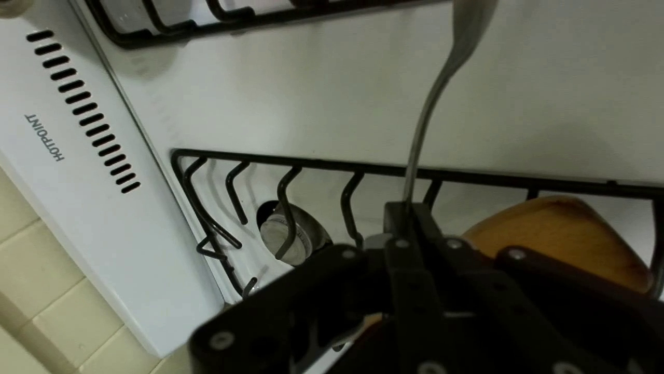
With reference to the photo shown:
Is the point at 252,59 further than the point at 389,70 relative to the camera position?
Yes

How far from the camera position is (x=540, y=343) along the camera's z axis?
0.076 meters

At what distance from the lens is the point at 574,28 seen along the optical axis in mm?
168

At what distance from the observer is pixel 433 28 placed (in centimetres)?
19.6

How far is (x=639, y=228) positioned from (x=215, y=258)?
0.393 metres

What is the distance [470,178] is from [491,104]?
0.049 metres

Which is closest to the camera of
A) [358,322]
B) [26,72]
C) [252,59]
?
[358,322]

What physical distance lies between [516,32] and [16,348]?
1.631 ft

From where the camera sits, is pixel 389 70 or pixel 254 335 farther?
pixel 389 70

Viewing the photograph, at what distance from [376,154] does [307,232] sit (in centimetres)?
13.3

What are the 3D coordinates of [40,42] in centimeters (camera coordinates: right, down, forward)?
(-24.5, -12.2, 31.8)

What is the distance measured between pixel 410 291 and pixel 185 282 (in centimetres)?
43.4

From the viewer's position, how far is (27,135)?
1.087ft

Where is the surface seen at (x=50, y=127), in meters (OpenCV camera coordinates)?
(-0.252, -0.054, 0.339)

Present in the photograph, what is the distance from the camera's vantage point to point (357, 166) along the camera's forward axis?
0.274 m

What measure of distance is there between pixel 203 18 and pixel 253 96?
62 millimetres

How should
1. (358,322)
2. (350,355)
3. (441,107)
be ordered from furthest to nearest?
(441,107) > (358,322) > (350,355)

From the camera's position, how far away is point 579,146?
7.65 inches

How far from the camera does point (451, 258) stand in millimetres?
119

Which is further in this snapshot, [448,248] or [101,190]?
[101,190]

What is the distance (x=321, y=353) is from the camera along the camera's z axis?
4.41 inches

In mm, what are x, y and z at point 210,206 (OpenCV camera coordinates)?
(-137, 20, 421)

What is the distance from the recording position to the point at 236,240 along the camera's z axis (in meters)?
0.427
